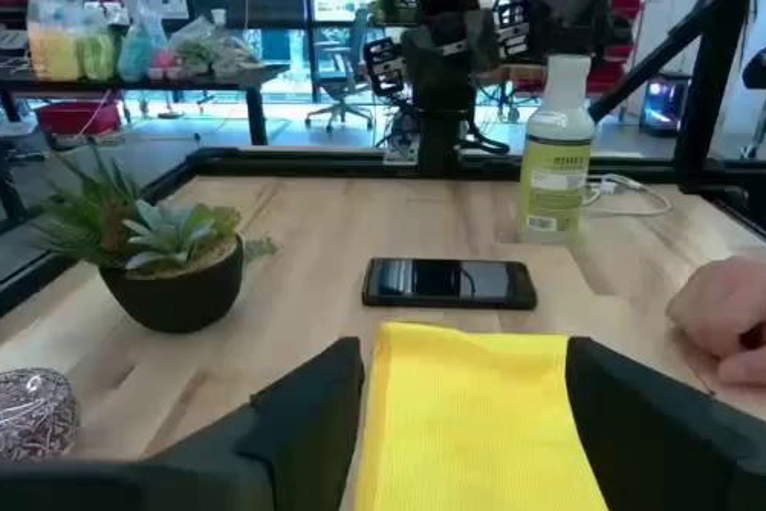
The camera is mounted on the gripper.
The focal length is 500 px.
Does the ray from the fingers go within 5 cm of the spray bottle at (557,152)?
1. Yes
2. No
2. No
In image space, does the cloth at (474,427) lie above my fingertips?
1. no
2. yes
1. no
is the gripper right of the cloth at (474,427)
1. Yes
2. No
2. No
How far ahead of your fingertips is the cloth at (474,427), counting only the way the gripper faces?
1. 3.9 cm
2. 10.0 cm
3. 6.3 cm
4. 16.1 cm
4. 16.1 cm
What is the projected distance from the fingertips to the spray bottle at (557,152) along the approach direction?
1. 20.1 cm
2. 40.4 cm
2. 40.4 cm
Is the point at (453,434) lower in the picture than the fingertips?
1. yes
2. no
1. yes
